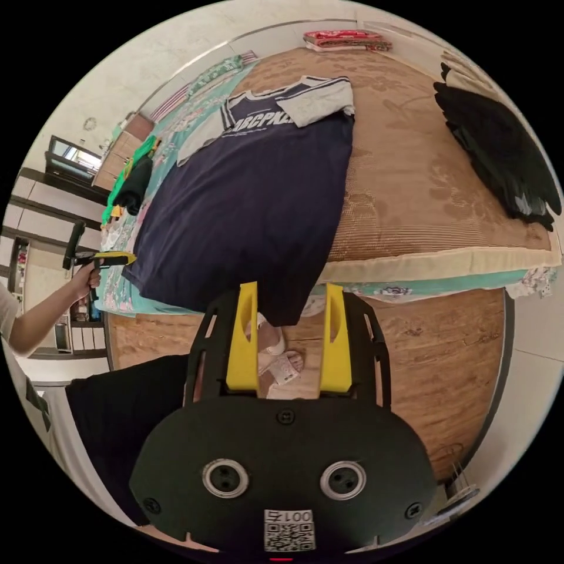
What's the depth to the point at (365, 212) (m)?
Roughly 0.17 m.
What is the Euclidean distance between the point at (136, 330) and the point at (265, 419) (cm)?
~208 cm
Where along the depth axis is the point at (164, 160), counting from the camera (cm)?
Around 44 cm.
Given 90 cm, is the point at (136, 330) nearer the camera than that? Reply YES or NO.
NO
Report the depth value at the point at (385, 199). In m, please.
The depth is 0.16 m.
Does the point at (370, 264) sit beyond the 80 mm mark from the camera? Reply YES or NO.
YES
